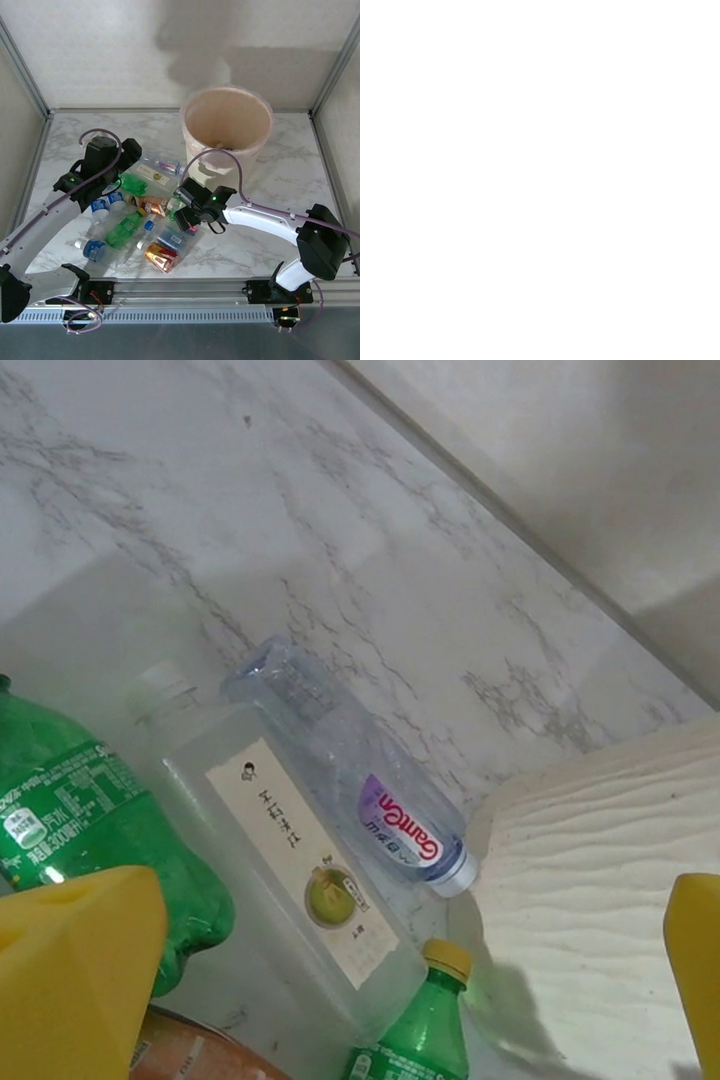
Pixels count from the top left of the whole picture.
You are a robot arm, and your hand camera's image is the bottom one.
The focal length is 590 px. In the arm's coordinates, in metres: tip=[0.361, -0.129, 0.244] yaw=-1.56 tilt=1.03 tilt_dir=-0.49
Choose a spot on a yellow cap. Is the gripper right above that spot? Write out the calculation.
Yellow cap: pixel (449, 959)
Going straight down, the gripper lands at: (100, 906)
Offset right in the image ≈ 0.175 m
Offset up in the image ≈ -0.024 m
Image right, in the arm's axes = (cos(yaw), sin(yaw)) = (cos(-1.56), sin(-1.56)) = (0.011, -1.000)
Image up, in the arm's axes = (-sin(yaw), cos(yaw)) = (1.000, 0.011)
Move = offset right × image right + offset up × image up = 0.175 × (0.011, -1.000) + (-0.024) × (1.000, 0.011) = (-0.022, -0.175) m
New position = tip + move = (0.361, -0.129) + (-0.022, -0.175) = (0.339, -0.304) m
Distance to move = √((-0.022)² + (-0.175)²) = 0.176 m
Lined up (within 0.02 m)? 0.176 ≥ 0.02, so no
